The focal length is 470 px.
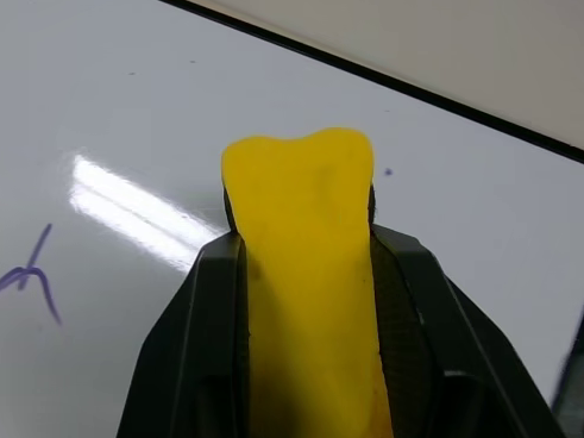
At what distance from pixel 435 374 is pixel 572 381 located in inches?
3.65

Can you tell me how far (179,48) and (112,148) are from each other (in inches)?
1.95

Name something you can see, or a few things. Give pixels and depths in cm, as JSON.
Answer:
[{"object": "yellow eraser", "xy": [307, 299], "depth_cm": 9.3}, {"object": "drawing", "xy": [14, 280], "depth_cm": 15.1}]

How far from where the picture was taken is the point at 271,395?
0.088 meters

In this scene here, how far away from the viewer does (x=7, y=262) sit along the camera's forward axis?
0.502 ft

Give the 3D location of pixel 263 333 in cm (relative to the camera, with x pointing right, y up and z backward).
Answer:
(-0.6, -2.2, -9.0)

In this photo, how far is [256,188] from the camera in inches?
4.03

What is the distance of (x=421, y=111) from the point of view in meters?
0.171

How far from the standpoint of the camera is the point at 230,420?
2.52 inches

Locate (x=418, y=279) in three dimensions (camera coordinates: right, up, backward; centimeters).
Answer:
(2.0, -1.0, -7.7)

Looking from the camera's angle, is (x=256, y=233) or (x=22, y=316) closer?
(x=256, y=233)

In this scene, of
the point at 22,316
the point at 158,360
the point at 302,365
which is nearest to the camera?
the point at 158,360

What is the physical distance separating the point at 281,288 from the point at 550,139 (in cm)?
12.3

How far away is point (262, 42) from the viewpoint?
0.183 metres

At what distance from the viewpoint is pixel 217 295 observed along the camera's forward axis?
7.2 cm

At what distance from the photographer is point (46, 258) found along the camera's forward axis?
0.153 meters

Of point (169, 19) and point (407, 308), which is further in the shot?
point (169, 19)
